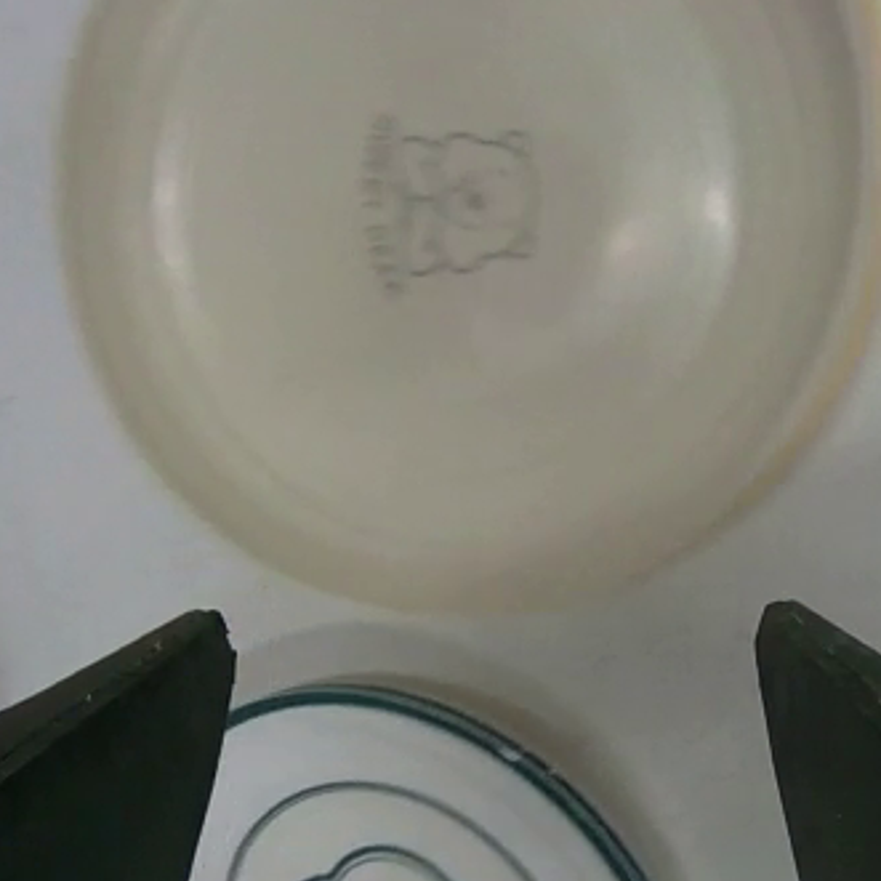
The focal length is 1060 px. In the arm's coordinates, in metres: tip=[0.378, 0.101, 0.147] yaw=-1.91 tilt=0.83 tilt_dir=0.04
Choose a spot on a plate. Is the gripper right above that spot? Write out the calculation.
Plate: pixel (480, 158)
Going straight down, the gripper lands at: (669, 530)
Gap right in the picture ≈ -0.049 m
Gap up in the picture ≈ 0.088 m
Picture right, in the arm's axes = (cos(yaw), sin(yaw)) = (cos(-1.91), sin(-1.91)) = (-0.333, -0.943)
Picture up, in the arm's axes = (-sin(yaw), cos(yaw)) = (0.943, -0.333)
Move = gap right × picture right + gap up × picture up = -0.049 × (-0.333, -0.943) + 0.088 × (0.943, -0.333) = (0.099, 0.017) m
Goal = tip + move = (0.378, 0.101) + (0.099, 0.017) = (0.477, 0.118) m
Length of the move = √(0.099² + 0.017²) = 0.100 m
Lined up (within 0.02 m)? 0.100 ≥ 0.02, so no
